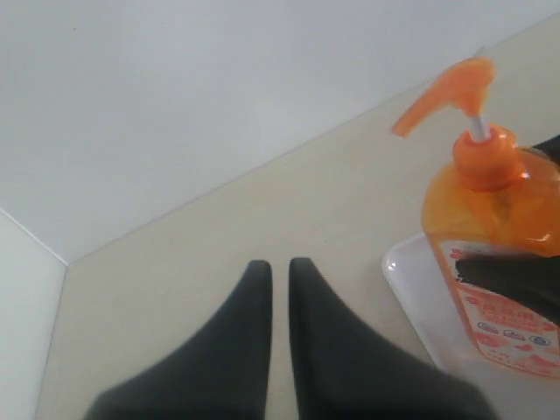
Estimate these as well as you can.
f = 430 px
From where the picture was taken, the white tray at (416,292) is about 47.5 cm away.
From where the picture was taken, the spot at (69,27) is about 54.0 cm away.
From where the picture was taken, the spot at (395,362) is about 6.5 cm away.
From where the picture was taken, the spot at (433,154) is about 61.1 cm away.
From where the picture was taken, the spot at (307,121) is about 71.3 cm away.
